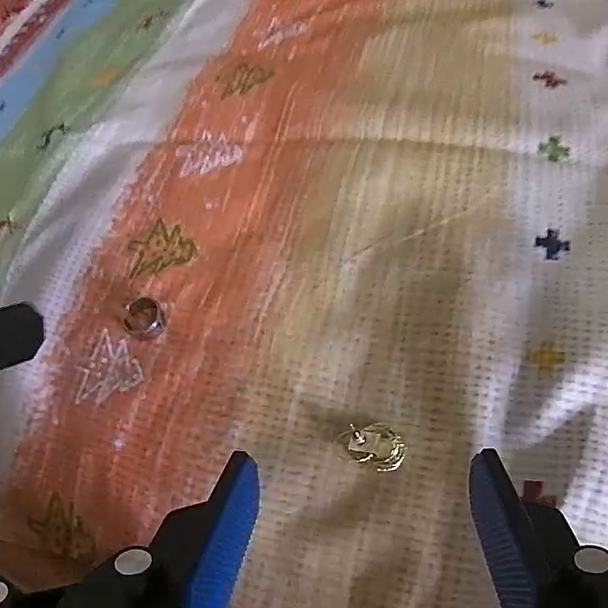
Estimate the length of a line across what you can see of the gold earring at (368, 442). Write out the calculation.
Real size ≈ 2.5 cm
Endpoints: (344, 432), (404, 458)
Size in pixels = √((404 − 344)² + (458 − 432)²) = 65 px
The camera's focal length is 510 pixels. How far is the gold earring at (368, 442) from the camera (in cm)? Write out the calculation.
Depth = focal length × real size / size in pixels = 510 × 2.5 / 65 = 19.6 cm
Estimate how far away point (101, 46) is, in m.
0.346
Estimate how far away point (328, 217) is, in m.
0.233
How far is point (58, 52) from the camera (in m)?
0.359
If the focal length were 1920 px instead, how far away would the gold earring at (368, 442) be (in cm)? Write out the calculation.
Depth = focal length × real size / size in pixels = 1920 × 2.5 / 65 = 73.8 cm
